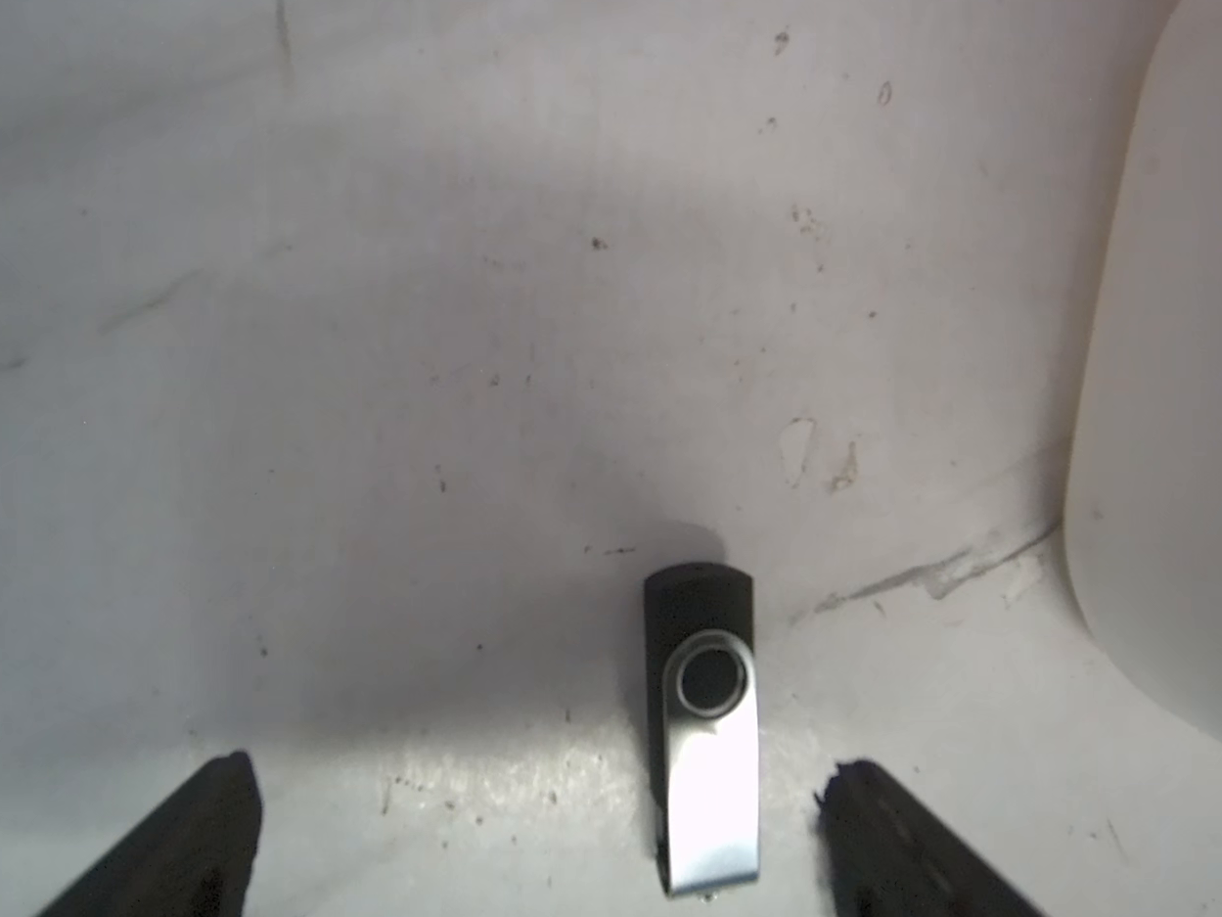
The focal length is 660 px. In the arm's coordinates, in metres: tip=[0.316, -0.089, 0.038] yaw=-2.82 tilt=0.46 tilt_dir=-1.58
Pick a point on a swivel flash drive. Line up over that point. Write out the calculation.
Swivel flash drive: at (704, 728)
Going straight down, the gripper lands at: (532, 719)
Offset right in the image ≈ 0.028 m
Offset up in the image ≈ 0.001 m
Image right, in the arm's axes = (cos(yaw), sin(yaw)) = (cos(-2.82), sin(-2.82)) = (-0.949, -0.316)
Image up, in the arm's axes = (-sin(yaw), cos(yaw)) = (0.316, -0.949)
Move = offset right × image right + offset up × image up = 0.028 × (-0.949, -0.316) + 0.001 × (0.316, -0.949) = (-0.026, -0.010) m
Goal = tip + move = (0.316, -0.089) + (-0.026, -0.010) = (0.290, -0.099) m
Distance to move = √((-0.026)² + (-0.010)²) = 0.028 m
Lined up before moving (within 0.02 m)? 0.028 ≥ 0.02, so no
